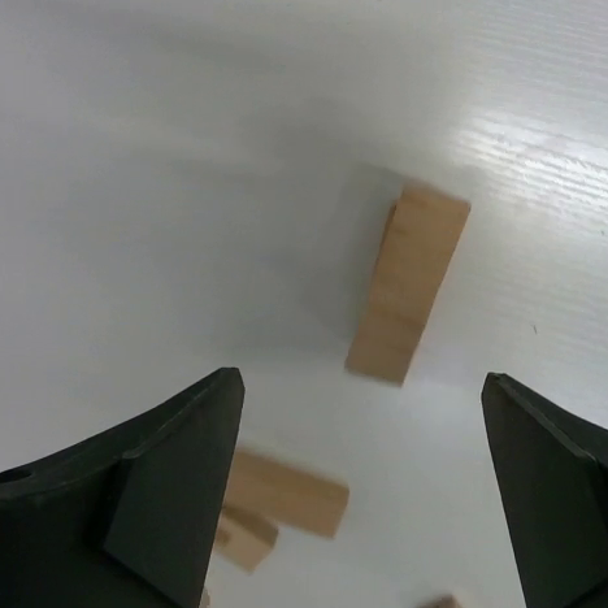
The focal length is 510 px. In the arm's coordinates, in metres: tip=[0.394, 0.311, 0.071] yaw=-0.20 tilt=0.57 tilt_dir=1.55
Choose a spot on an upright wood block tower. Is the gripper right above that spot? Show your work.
Upright wood block tower: pixel (408, 285)
Spot straight below the gripper: (372, 332)
Offset right in the picture ≈ 0.013 m
Offset up in the picture ≈ 0.019 m
Picture right, in the arm's axes = (cos(yaw), sin(yaw)) = (cos(-0.20), sin(-0.20)) = (0.980, -0.199)
Picture up, in the arm's axes = (-sin(yaw), cos(yaw)) = (0.199, 0.980)
Move = offset right * picture right + offset up * picture up = 0.013 * (0.980, -0.199) + 0.019 * (0.199, 0.980) = (0.017, 0.016) m
Goal = tip + move = (0.394, 0.311) + (0.017, 0.016) = (0.411, 0.327) m
Distance to move = sqrt(0.017^2 + 0.016^2) = 0.023 m
Lined up (within 0.02 m)? 0.023 >= 0.02, so no
